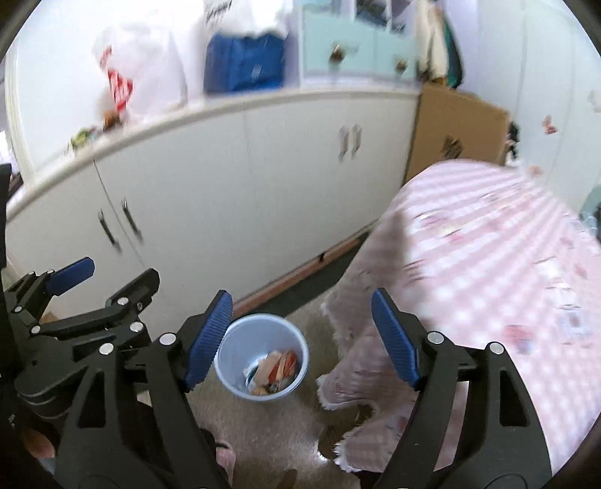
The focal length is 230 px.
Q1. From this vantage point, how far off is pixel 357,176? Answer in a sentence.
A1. From the viewpoint of this photo, pixel 357,176 is 36.5 in away.

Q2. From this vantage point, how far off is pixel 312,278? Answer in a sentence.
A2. From the viewpoint of this photo, pixel 312,278 is 41.5 in away.

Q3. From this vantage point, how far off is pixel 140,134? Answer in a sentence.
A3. From the viewpoint of this photo, pixel 140,134 is 14.7 in away.

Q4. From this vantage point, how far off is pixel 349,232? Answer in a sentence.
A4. From the viewpoint of this photo, pixel 349,232 is 44.3 in away.

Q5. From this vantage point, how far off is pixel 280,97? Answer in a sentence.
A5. From the viewpoint of this photo, pixel 280,97 is 21.4 in away.

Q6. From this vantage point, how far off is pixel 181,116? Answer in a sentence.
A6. From the viewpoint of this photo, pixel 181,116 is 16.4 in away.

